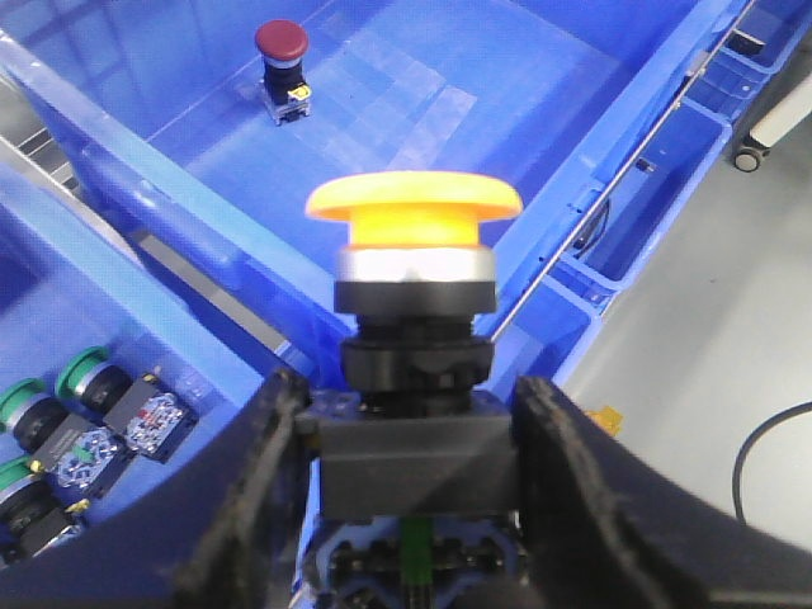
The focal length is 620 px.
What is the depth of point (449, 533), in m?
0.10
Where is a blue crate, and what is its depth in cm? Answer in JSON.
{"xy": [537, 94], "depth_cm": 56.4}
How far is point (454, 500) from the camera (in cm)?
9.9
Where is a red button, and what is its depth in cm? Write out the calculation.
Position in the image: (281, 38)
Edge pixels: (255, 40), (307, 40)
Apparent size = 307 − 255 = 52 px
True size ≈ 3.9 cm
Distance = focal length × true size ÷ apparent size = 620 × 3.9 ÷ 52 = 46.5 cm
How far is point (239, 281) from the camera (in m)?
0.35
